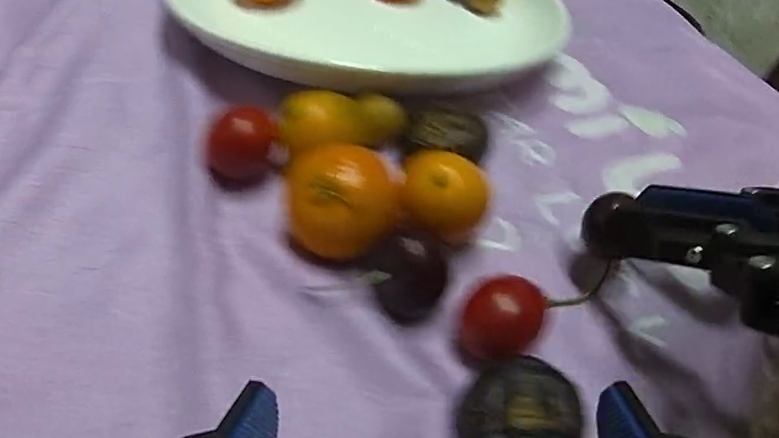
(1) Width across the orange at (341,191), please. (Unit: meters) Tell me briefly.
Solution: The orange at (341,191) is roughly 0.038 meters across.
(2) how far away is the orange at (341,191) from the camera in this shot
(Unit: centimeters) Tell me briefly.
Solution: From where the picture was taken, the orange at (341,191) is about 16.2 centimeters away.
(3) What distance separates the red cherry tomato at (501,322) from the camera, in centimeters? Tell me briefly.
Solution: From the viewpoint of this photo, the red cherry tomato at (501,322) is 15.5 centimeters away.
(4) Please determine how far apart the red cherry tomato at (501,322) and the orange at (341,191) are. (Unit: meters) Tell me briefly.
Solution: From the red cherry tomato at (501,322) to the orange at (341,191) it is 0.066 meters.
